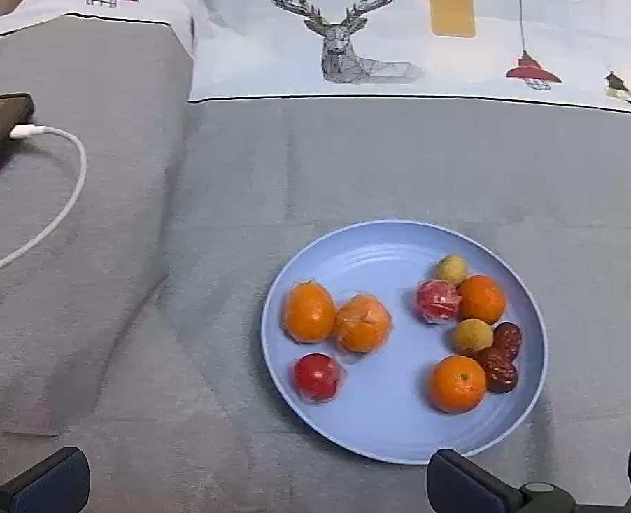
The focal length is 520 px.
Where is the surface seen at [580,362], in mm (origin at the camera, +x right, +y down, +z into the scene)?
(202, 72, 351)

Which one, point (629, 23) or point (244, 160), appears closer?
point (244, 160)

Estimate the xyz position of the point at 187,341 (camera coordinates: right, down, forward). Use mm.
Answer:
(-93, 61, 368)

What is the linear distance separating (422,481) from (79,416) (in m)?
0.208

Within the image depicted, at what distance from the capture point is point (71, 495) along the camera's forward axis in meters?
0.110

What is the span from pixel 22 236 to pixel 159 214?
0.115 m

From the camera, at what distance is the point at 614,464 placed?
295 millimetres

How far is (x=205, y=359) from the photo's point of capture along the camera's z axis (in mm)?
357

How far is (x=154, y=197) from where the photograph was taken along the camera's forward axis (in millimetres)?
352

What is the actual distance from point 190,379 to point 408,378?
147 mm

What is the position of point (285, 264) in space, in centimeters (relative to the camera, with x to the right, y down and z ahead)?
(-2.4, 0.6, 41.9)

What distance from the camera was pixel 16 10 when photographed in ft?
1.479

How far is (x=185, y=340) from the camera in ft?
1.206

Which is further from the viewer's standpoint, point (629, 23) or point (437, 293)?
point (629, 23)

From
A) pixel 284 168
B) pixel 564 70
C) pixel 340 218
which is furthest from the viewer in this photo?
pixel 564 70

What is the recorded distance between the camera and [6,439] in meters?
0.198

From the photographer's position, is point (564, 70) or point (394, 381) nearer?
point (394, 381)

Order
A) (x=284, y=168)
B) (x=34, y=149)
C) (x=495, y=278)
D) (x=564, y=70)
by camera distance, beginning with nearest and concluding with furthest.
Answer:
(x=34, y=149) < (x=495, y=278) < (x=284, y=168) < (x=564, y=70)

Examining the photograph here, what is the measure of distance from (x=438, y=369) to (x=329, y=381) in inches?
2.82

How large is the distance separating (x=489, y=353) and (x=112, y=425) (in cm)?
24.3

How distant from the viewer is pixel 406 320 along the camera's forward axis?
37.5cm

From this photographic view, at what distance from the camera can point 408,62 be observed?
0.632m
